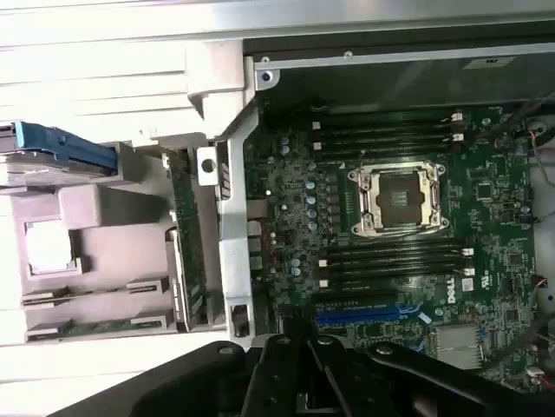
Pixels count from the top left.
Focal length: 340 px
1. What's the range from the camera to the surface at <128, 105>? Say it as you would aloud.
fifteen inches
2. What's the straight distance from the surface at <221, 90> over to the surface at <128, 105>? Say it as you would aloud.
nine inches
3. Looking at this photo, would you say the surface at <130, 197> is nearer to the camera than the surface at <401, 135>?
yep
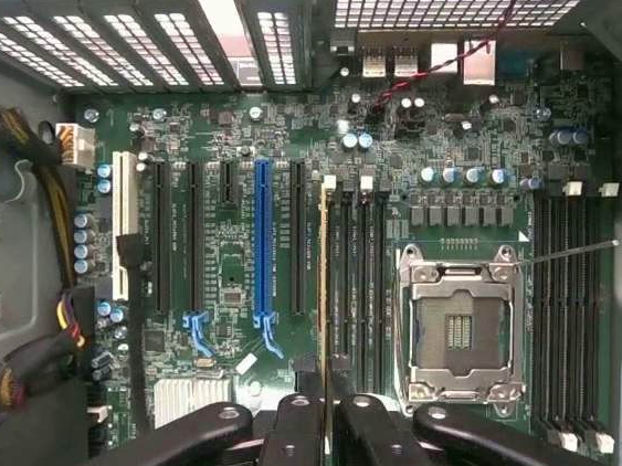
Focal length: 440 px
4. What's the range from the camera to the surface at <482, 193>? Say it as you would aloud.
ten inches
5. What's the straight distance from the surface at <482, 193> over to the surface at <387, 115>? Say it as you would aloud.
three inches
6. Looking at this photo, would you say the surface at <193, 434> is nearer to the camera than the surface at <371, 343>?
yep
